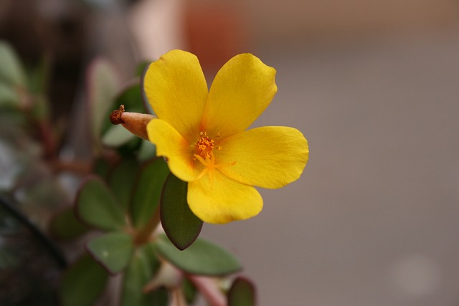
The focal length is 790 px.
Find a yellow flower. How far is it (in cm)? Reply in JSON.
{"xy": [221, 133], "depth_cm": 13.0}
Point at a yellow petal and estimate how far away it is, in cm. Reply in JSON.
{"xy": [177, 91], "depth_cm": 12.1}
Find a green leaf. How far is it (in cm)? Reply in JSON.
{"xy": [199, 257], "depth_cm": 15.5}
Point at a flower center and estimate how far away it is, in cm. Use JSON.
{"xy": [206, 146], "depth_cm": 12.8}
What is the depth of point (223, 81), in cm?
12.4
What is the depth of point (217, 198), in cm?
11.8
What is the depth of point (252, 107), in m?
0.126
